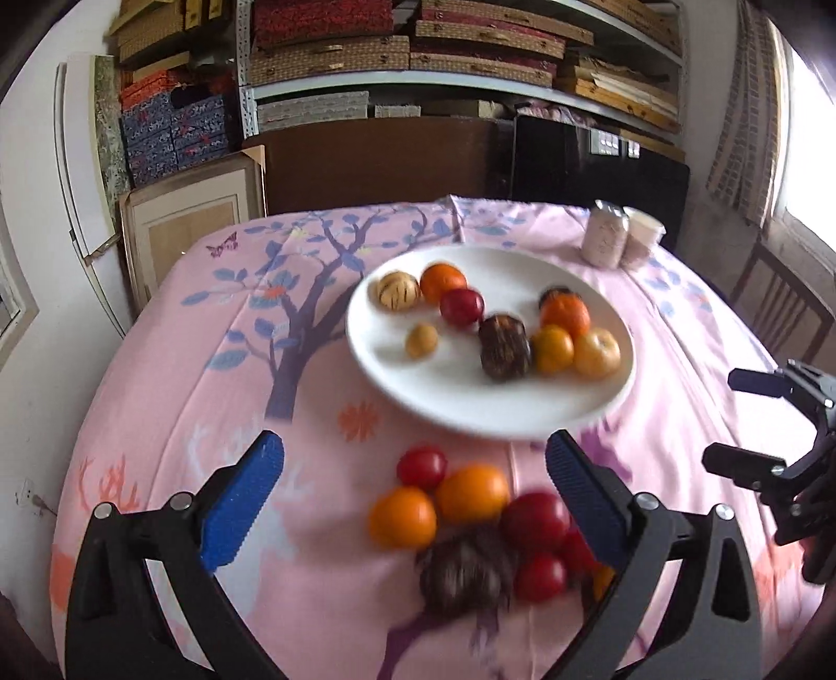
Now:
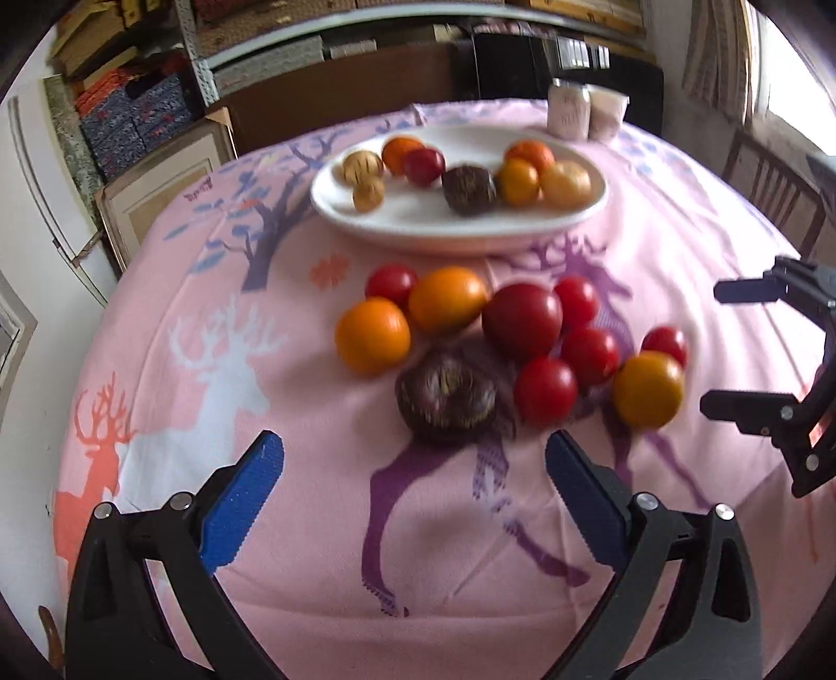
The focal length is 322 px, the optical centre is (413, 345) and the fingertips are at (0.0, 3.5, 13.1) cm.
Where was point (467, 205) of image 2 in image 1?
[502, 375]
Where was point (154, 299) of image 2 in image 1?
[170, 385]
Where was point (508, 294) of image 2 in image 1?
[527, 501]
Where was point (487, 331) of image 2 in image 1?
[502, 529]
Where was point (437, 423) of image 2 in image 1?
[451, 606]
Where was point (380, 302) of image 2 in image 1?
[412, 492]
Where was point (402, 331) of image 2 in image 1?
[429, 521]
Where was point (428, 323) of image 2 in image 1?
[453, 517]
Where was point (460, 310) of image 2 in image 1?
[483, 509]
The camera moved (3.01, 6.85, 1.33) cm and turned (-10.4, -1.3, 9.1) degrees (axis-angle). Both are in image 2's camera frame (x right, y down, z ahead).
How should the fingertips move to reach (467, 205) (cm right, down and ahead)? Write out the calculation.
In image 1: (502, 375)
Lens distortion: too large to triangulate
Depth by eye ≈ 21.3 cm
Right of the camera ≈ 3.9 cm
Down from the camera ≈ -9.9 cm
From the fingertips = (right, down, depth) - fingertips = (3.9, -9.9, 21.3) - (0.0, 3.5, 13.1) = (3.9, -13.4, 8.2) cm
If I closed now, would that point be between the fingertips? no
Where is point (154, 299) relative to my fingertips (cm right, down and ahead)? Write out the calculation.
In image 1: (170, 385)
Lens distortion: too large to triangulate
Depth by eye ≈ 22.5 cm
Right of the camera ≈ -24.0 cm
Down from the camera ≈ -4.2 cm
From the fingertips = (right, down, depth) - fingertips = (-24.0, -4.2, 22.5) - (0.0, 3.5, 13.1) = (-24.0, -7.7, 9.4) cm
If I closed now, would that point be between the fingertips? no
